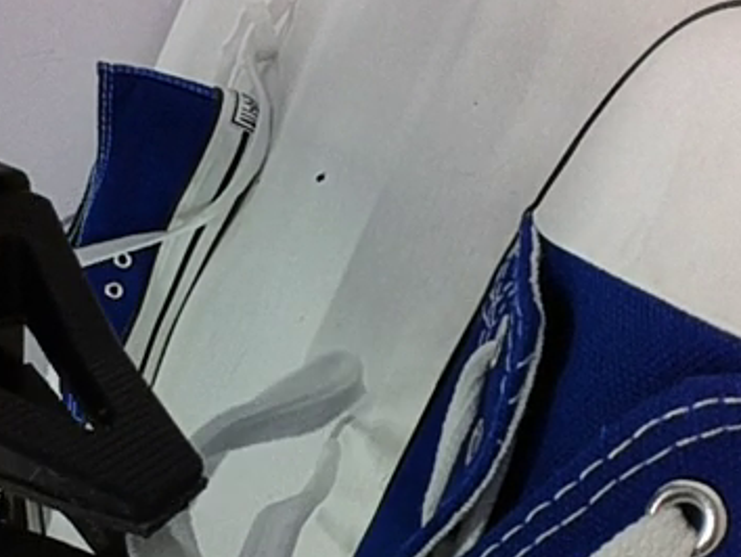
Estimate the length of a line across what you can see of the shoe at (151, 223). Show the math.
Actual size ≈ 7.0 cm
Opposite edges: (78, 211), (221, 236)
Size in the image = √((221 − 78)² + (236 − 211)²) = 145 px
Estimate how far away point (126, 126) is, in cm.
30.0
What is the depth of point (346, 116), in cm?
26.1
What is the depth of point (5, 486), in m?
0.100
